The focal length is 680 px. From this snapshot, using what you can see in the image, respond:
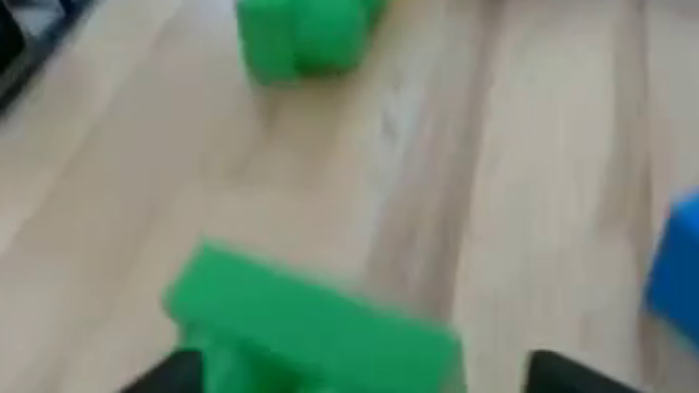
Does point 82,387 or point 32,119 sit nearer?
point 82,387

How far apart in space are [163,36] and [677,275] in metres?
0.22

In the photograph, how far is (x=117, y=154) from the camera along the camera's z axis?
0.23m

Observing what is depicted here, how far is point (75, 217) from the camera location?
214 millimetres

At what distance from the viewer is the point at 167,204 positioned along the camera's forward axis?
0.21 meters

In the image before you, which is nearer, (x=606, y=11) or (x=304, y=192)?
(x=304, y=192)

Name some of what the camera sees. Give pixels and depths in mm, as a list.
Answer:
- small green brick (315, 375): 131 mm

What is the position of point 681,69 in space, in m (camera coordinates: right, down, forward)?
(0.102, -0.039, 0.219)

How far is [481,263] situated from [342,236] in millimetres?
39

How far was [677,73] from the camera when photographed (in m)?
0.22

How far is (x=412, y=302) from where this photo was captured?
17.1 cm

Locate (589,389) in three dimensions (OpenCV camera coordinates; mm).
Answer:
(32, 26, 89)

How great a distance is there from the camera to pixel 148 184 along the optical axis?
220 mm

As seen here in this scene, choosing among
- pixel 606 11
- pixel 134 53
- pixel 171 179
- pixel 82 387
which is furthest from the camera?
pixel 134 53

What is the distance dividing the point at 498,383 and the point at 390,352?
1.44 inches

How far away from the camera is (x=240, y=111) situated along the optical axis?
24.0 cm

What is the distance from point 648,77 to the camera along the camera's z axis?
0.22 meters

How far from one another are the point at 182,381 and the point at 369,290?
3.65 inches
